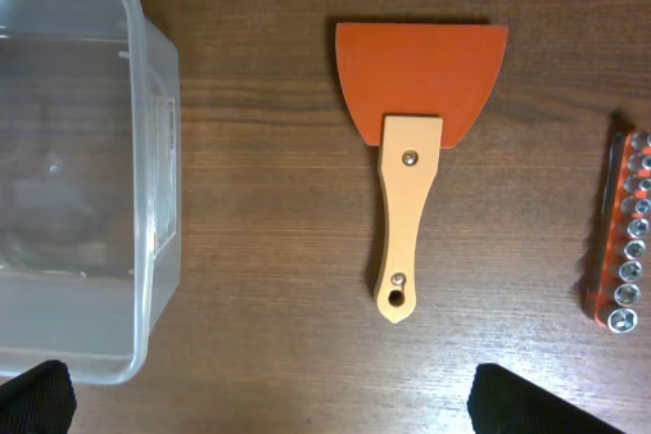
How close are the fingertips to the bit strip seen at 628,231, distance-wise?
[A] 10.5 inches
[B] 6.1 inches
[C] 30.5 inches
[D] 17.9 inches
A
How close are the fingertips to the orange scraper seen at 412,167, distance-wise?
[A] 7.7 inches
[B] 15.0 inches
[C] 4.0 inches
A
